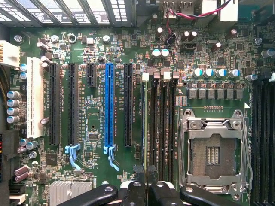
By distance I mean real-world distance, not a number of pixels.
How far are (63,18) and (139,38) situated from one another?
0.268 feet

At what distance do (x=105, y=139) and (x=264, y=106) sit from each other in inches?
7.16

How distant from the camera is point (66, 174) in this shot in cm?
19.2

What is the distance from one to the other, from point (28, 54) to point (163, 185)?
0.197 m

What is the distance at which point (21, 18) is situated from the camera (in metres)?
0.173

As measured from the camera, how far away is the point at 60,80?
7.47 inches

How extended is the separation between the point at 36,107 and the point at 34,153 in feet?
0.174

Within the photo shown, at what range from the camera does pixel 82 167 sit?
192mm

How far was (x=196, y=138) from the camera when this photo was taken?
0.615 ft

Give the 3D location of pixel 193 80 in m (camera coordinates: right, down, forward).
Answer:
(0.063, -0.028, 0.190)

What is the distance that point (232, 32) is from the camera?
17.7 cm

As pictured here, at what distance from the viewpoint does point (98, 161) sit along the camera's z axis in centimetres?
19.2

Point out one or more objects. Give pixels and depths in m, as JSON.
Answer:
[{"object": "ram", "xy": [142, 124], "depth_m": 0.188}, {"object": "empty CPU socket", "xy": [213, 155], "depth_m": 0.189}]

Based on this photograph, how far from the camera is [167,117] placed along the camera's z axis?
0.189 m

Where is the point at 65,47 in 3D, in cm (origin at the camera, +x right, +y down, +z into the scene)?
(-8.1, -6.5, 19.1)
